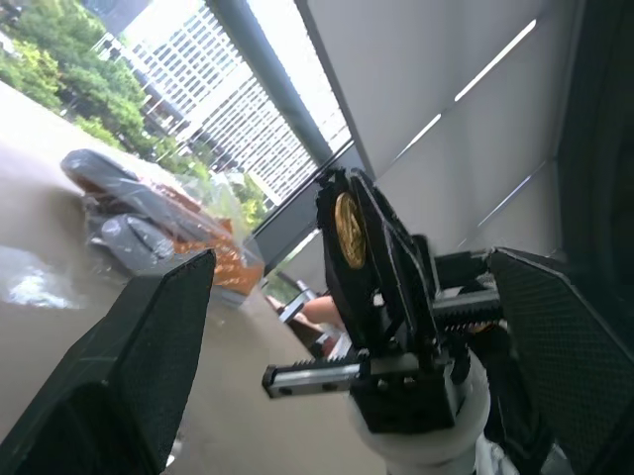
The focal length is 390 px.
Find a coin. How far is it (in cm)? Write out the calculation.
Pixel: (347, 229)
Opposite edges: (341, 193), (358, 268)
Size in the image = sqrt((358 - 341)**2 + (268 - 193)**2) = 77 px
Actual size ~ 2.7 cm
Depth = focal length * actual size / size in the image = 390 * 2.7 / 77 = 13.7 cm
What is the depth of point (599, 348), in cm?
6.2
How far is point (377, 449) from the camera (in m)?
0.17
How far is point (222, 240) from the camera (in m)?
0.55
